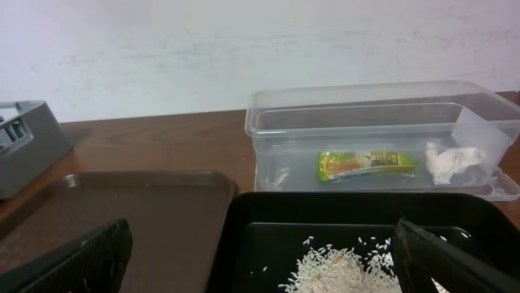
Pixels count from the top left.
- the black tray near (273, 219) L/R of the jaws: right
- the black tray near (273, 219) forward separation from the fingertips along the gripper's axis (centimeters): 17.7
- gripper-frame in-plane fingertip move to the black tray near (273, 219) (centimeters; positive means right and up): (1.8, -13.9)
